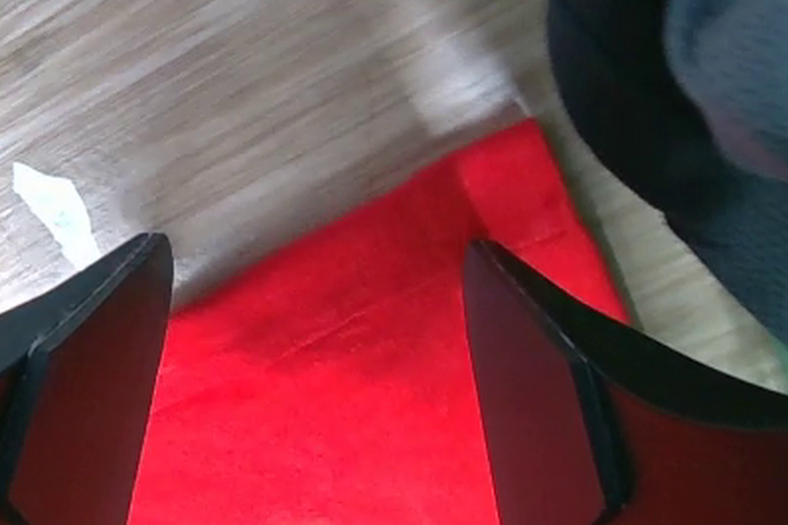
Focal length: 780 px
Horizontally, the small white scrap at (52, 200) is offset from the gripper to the left.
